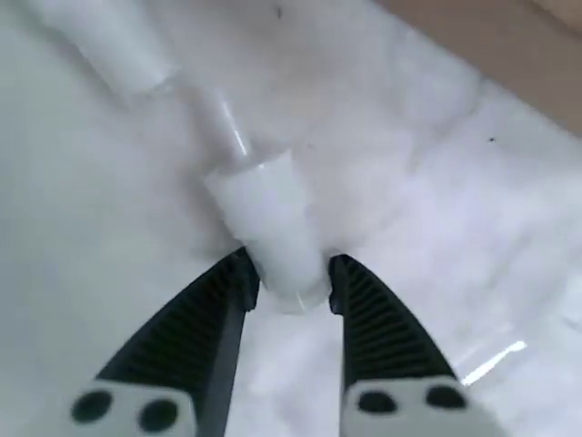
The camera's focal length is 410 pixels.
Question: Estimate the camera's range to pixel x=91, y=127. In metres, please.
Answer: 0.130

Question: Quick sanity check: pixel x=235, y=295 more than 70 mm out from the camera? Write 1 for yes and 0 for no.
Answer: 1

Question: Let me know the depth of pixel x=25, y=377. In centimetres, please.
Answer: 15.8

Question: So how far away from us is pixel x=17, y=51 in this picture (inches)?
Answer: 4.8

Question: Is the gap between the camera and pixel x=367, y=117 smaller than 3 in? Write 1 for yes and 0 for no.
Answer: 0

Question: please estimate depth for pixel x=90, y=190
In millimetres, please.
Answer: 136

